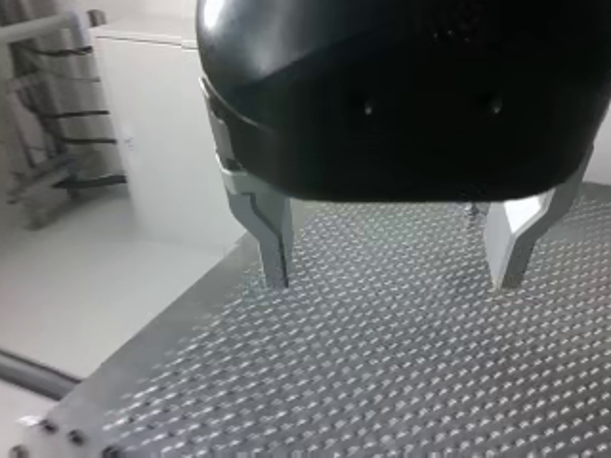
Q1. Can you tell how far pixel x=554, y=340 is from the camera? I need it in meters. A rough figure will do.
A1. 0.55

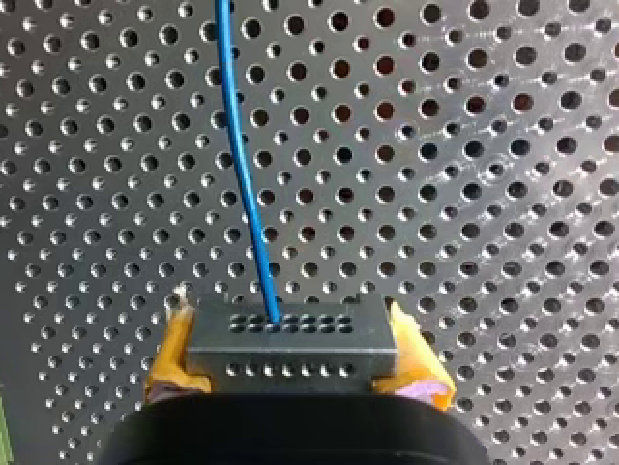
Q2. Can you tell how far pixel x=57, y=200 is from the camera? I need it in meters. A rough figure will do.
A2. 0.32

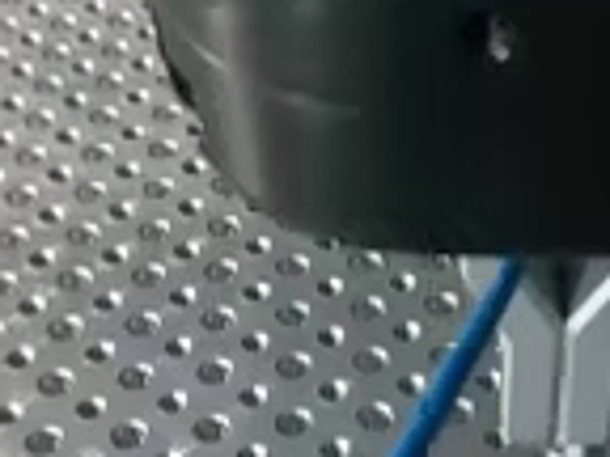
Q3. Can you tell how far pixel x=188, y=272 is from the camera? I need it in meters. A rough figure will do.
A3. 0.36

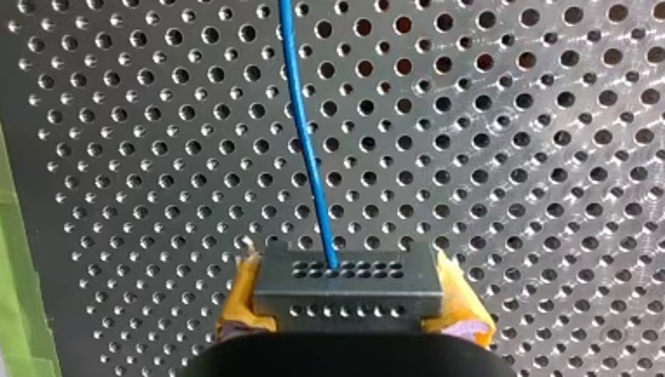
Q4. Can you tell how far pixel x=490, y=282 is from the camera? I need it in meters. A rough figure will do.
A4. 0.31

